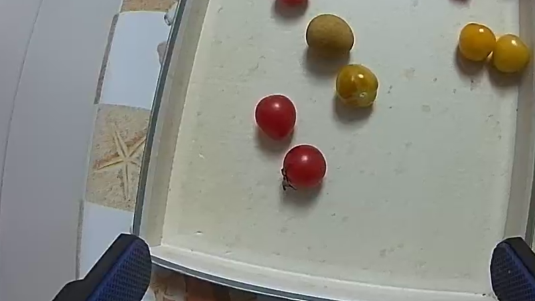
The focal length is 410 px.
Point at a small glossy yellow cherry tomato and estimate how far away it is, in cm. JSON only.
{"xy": [356, 84], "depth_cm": 21.9}
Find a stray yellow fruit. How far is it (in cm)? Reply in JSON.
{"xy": [512, 54], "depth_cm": 21.9}
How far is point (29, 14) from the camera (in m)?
0.939
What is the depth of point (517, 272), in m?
0.092
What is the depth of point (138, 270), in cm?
9.9
